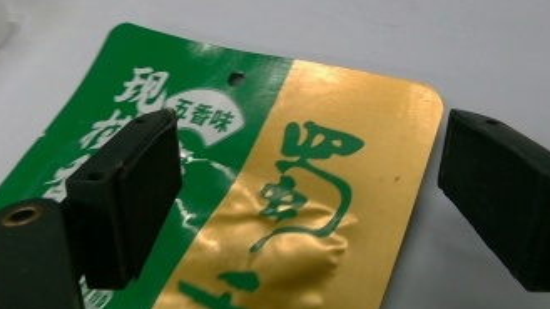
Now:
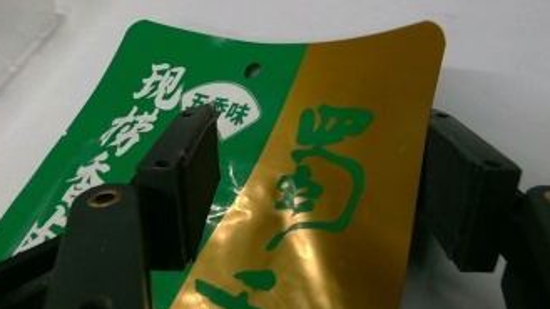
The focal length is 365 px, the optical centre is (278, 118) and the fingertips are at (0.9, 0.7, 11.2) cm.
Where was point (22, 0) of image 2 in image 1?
out of view
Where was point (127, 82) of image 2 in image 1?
[109, 85]
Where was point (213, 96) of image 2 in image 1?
[196, 102]
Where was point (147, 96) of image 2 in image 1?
[130, 99]
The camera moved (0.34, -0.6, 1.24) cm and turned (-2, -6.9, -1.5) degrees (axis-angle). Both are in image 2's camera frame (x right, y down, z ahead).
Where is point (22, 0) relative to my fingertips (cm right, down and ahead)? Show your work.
Same point in image 1: out of view, so can't triangulate
Depth by eye ~ 23.4 cm
Right of the camera ~ -16.6 cm
Down from the camera ~ -7.6 cm
From the fingertips = (right, down, depth) - fingertips = (-16.6, -7.6, 23.4) - (0.9, 0.7, 11.2) = (-17.5, -8.3, 12.2) cm
Would the fingertips close on that exact spot? no
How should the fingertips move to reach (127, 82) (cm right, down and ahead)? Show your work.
Same point in image 1: (109, 85)
Lens distortion: too large to triangulate
Depth by eye ~ 17.6 cm
Right of the camera = (x - centre x) * depth / focal length = (127 - 278) * 17.6 / 365 = -7.3 cm
Down from the camera = (y - centre y) * depth / focal length = (82 - 118) * 17.6 / 365 = -1.7 cm
From the fingertips = (right, down, depth) - fingertips = (-7.3, -1.7, 17.6) - (0.9, 0.7, 11.2) = (-8.2, -2.4, 6.4) cm
Would the fingertips close on that exact spot? no
